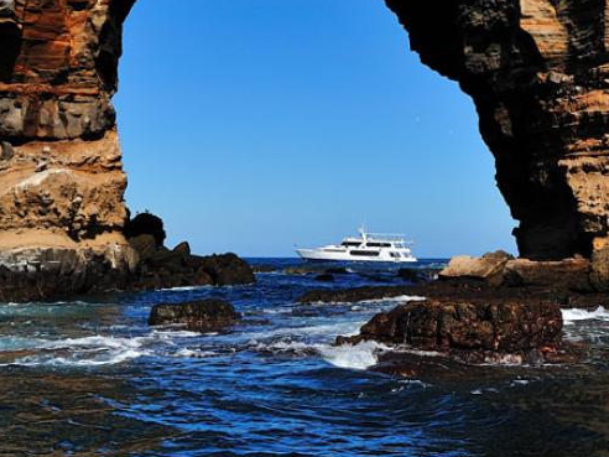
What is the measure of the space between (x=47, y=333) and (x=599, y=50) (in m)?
18.0

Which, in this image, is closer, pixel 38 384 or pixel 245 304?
pixel 38 384

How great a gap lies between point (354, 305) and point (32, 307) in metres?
8.89

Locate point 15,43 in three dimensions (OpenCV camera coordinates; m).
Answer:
(-9.21, -5.90, 29.04)

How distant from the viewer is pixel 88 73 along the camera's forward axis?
30760 millimetres

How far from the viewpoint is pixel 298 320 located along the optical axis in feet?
68.2

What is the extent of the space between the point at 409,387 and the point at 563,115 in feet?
57.9

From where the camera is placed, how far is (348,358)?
47.2 feet

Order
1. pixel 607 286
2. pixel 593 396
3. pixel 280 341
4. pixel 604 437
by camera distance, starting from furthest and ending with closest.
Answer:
pixel 607 286 > pixel 280 341 > pixel 593 396 > pixel 604 437

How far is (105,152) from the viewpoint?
30887 millimetres

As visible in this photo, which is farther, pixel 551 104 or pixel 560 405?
pixel 551 104

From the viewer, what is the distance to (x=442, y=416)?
10.2 m

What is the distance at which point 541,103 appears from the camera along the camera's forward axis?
28.7 metres

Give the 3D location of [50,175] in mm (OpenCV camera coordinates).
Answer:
(-8122, -1693, 28993)

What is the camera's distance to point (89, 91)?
30814 millimetres

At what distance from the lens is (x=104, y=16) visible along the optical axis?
30960 mm

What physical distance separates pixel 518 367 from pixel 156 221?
29.7 m

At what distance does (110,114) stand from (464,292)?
15098 millimetres

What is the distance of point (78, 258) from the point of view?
2879cm

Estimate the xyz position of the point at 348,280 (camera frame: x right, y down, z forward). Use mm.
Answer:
(2274, 2642, 44602)

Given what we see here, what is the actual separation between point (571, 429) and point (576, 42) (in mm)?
20696

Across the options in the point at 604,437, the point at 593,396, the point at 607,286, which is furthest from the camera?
the point at 607,286
